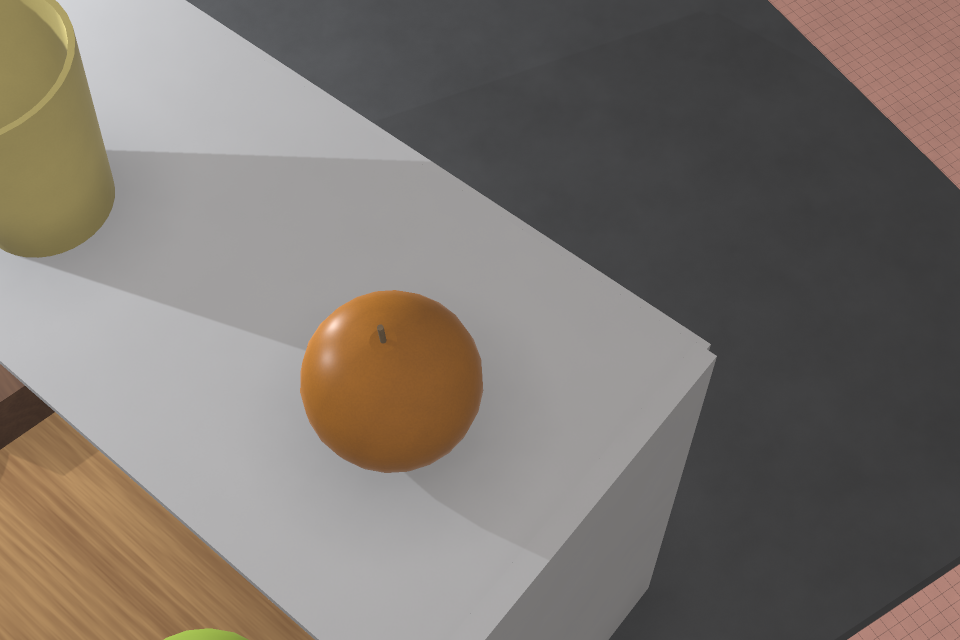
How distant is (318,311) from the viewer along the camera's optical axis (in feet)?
1.74

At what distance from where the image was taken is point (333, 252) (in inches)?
21.51

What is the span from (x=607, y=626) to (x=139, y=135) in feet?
1.35

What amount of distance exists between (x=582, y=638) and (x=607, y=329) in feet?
0.79

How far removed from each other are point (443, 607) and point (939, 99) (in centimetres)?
163.3

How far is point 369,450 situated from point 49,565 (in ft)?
0.94

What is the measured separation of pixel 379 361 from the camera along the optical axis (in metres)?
0.44

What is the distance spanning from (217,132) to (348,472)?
0.20m

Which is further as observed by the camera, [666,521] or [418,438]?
[666,521]

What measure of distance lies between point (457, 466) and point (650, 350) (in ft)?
0.33

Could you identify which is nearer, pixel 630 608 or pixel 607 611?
pixel 607 611

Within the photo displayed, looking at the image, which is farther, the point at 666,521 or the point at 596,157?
the point at 596,157

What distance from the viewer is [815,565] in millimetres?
809

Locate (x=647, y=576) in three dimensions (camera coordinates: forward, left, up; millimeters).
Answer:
(764, -109, -166)

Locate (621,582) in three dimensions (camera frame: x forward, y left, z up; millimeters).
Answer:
(679, -82, -151)

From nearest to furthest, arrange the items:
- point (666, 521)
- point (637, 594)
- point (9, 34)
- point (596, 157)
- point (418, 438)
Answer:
1. point (418, 438)
2. point (9, 34)
3. point (666, 521)
4. point (637, 594)
5. point (596, 157)

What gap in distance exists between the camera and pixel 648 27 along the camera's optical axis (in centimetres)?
105.8

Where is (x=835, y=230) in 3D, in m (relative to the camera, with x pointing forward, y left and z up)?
(0.944, -0.285, 0.072)

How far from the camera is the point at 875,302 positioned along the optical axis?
0.91 meters

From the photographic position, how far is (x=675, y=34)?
1053 millimetres

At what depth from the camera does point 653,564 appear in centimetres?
75.4

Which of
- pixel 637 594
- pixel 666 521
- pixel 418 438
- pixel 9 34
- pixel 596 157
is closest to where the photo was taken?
pixel 418 438

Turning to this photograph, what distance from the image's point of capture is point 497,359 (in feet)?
1.69
